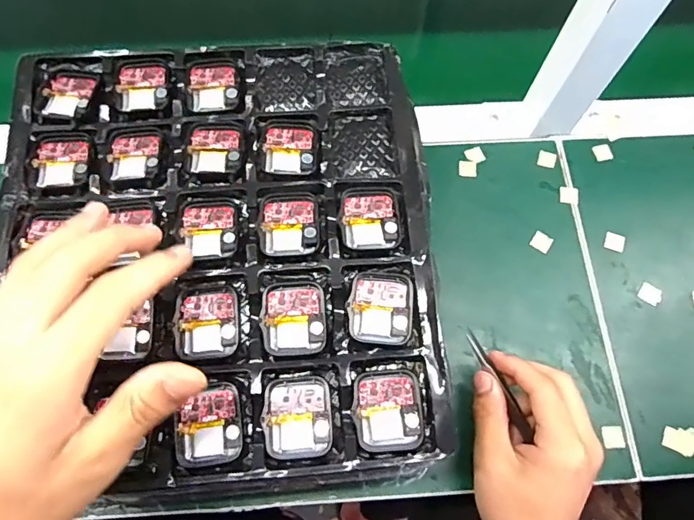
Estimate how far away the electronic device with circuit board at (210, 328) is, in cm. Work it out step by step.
Edges: (206, 289), (206, 359)
True size: about 4.1 cm
Apparent size = 359 - 289 = 70 px
Focal length: about 480 px
Depth = focal length * true size / apparent size = 480 * 4.1 / 70 = 28.1 cm
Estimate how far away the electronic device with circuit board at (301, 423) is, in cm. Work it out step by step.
Edges: (296, 378), (296, 459)
True size: about 4.5 cm
Apparent size = 459 - 378 = 81 px
Depth = focal length * true size / apparent size = 480 * 4.5 / 81 = 26.7 cm
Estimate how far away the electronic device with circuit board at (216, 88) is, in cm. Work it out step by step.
Edges: (187, 88), (238, 88)
True size: about 3.6 cm
Apparent size = 238 - 187 = 51 px
Depth = focal length * true size / apparent size = 480 * 3.6 / 51 = 33.9 cm
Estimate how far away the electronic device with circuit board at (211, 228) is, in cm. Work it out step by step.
Edges: (179, 231), (236, 231)
True size: about 3.5 cm
Apparent size = 236 - 179 = 57 px
Depth = focal length * true size / apparent size = 480 * 3.5 / 57 = 29.5 cm
